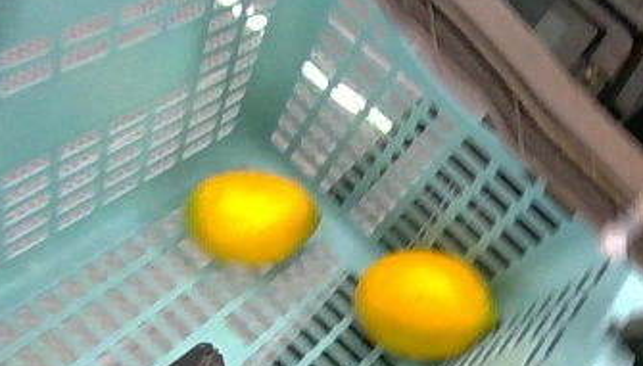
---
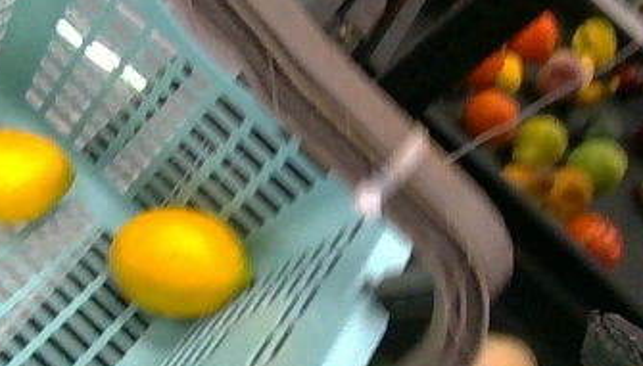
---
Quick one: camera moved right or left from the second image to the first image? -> left
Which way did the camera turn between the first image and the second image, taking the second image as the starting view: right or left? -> left
